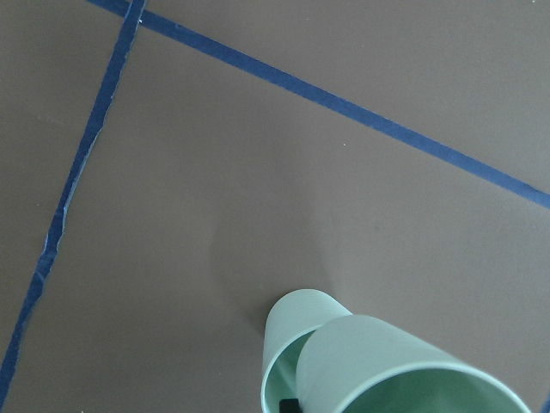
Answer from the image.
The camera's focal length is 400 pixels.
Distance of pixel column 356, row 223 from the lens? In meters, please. 0.283 m.
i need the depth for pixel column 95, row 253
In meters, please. 0.267 m.
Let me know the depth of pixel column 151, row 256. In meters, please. 0.271 m.
